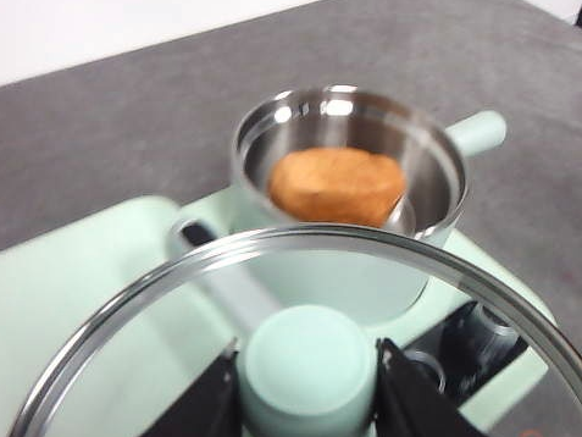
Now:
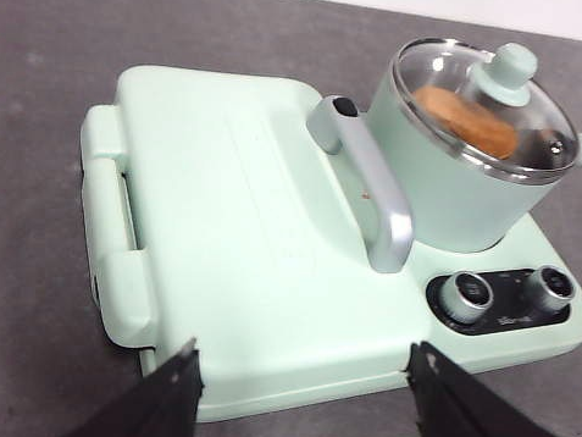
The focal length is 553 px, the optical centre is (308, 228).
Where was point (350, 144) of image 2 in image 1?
[217, 284]
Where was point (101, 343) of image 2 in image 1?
out of view
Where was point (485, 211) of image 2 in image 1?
[398, 277]
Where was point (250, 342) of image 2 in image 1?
out of view
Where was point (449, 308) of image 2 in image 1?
hidden
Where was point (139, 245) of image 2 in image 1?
out of view
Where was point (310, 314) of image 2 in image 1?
out of view
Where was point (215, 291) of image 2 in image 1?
out of view
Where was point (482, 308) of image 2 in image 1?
hidden
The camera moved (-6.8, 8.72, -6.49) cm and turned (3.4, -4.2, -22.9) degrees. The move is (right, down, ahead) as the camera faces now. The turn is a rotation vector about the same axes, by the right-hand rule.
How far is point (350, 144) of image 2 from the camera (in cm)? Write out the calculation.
In image 1: (217, 284)
Lens distortion: small
Corrected for the turn = (217, 284) rotated by (-3.4, 4.2, 22.9) degrees = (236, 284)
Parallax in y = 284 - 144 = 140 px
Pixels from centre = 284 - 228 = 56 px
Depth = (focal length × move down - pixels from centre × move ahead) / parallax = (553 × 8.72 - 56 × (-6.49)) / 140 = (4822.16 - (-363.44)) / 140 = 5185.6 / 140 = 37.0 cm
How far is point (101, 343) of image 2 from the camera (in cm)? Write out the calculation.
In image 1: out of view, so can't triangulate
Depth ≈ 35.4 cm
